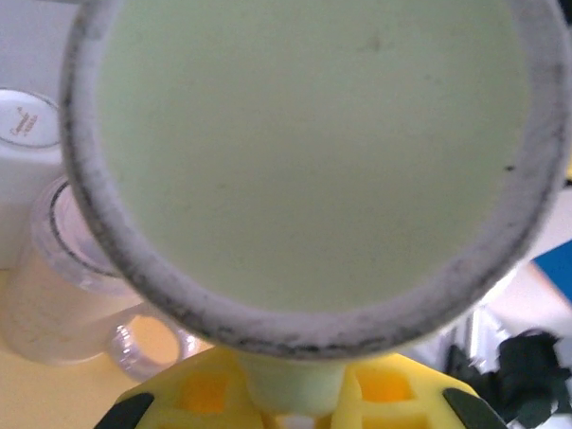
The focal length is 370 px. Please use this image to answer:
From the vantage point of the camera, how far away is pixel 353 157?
49 millimetres

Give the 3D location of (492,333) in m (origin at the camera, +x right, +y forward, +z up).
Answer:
(0.397, 0.704, -0.229)

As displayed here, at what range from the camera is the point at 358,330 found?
0.154 feet

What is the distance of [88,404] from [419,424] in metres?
0.266

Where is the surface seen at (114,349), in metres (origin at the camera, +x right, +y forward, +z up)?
(-0.118, 0.256, -0.093)

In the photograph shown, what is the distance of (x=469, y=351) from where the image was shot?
60.8 centimetres

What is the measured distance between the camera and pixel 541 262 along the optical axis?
686mm

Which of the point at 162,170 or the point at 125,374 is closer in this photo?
the point at 162,170

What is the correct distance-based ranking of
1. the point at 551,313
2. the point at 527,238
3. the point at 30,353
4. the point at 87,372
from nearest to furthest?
the point at 527,238 → the point at 30,353 → the point at 87,372 → the point at 551,313

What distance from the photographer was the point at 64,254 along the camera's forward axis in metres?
0.182

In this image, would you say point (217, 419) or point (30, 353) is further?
point (30, 353)

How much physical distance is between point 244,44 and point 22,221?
0.781 ft

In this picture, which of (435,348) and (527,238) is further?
(435,348)

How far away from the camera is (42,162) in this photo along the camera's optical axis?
211 millimetres

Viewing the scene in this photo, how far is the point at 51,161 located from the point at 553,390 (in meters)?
0.526

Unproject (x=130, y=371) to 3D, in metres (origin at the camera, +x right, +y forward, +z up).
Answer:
(-0.108, 0.259, -0.109)

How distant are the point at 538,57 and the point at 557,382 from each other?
1.613 ft

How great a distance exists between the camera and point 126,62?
0.171ft

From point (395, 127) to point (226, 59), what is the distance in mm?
25

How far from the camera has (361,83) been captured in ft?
0.163

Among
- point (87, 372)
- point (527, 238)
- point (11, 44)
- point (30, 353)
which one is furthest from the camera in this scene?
point (11, 44)

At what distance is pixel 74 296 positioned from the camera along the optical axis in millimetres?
191

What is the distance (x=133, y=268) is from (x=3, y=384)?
0.842ft
